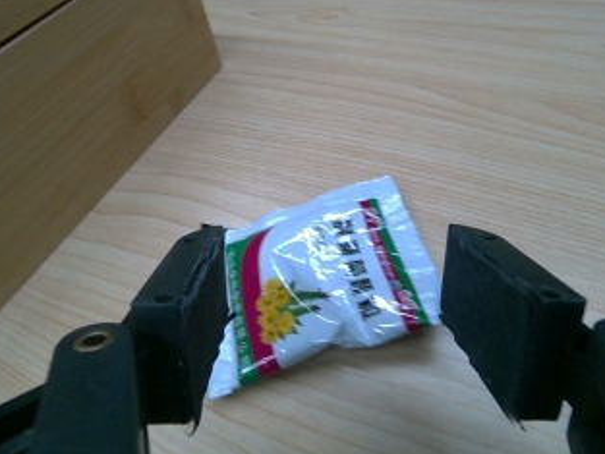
the surface at x=213, y=84–the surface at x=70, y=313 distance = 0.151 m
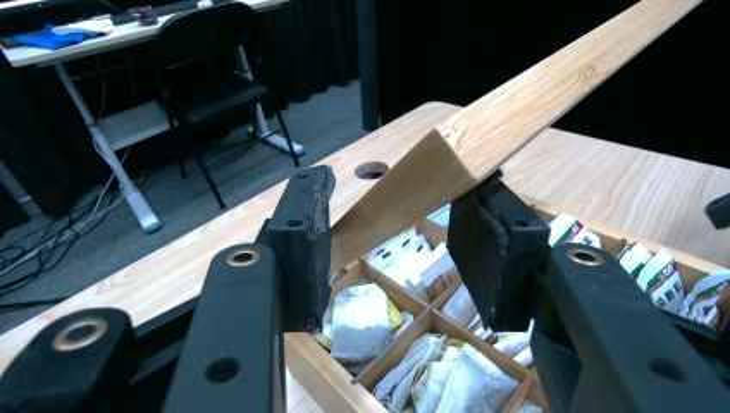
the surface at x=45, y=203–the surface at x=532, y=302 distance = 2.214 m
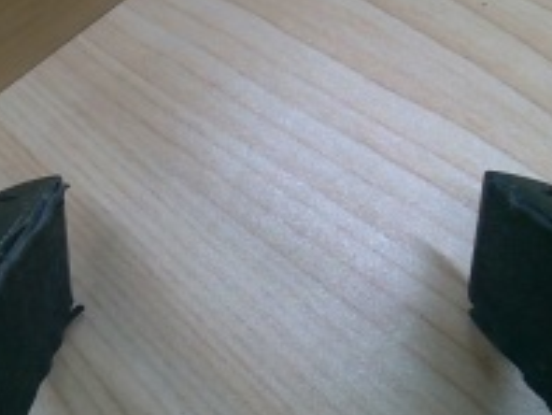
the surface at x=309, y=113–the surface at x=236, y=214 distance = 0.027 m
